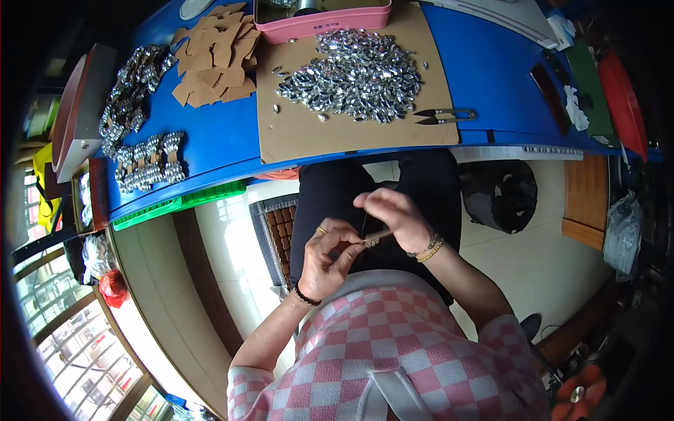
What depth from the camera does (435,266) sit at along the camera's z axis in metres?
0.287

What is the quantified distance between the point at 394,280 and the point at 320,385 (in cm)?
22.0

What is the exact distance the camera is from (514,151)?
394 millimetres

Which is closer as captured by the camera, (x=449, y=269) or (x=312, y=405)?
(x=312, y=405)

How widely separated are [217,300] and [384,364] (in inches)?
49.11

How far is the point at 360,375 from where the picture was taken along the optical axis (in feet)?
0.535

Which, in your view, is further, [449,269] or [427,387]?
[449,269]

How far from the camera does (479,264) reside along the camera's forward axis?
4.651ft

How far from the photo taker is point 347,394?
0.153 meters

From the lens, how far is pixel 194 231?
987 millimetres

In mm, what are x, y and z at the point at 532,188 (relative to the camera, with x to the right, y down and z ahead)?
(807, -133, 627)

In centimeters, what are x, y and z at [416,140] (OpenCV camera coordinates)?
(10.6, -11.1, 27.3)

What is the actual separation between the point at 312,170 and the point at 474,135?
12.48 inches

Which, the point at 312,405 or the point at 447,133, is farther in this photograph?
the point at 447,133

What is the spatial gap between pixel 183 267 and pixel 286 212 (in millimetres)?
1022

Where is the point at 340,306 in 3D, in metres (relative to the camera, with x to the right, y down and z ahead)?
(0.000, 0.133, 0.314)

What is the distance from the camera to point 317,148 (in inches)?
10.87

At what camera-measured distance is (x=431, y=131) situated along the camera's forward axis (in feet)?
0.883

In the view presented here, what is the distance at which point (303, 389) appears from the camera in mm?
156

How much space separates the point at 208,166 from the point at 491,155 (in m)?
0.693

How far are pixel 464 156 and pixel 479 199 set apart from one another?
171mm
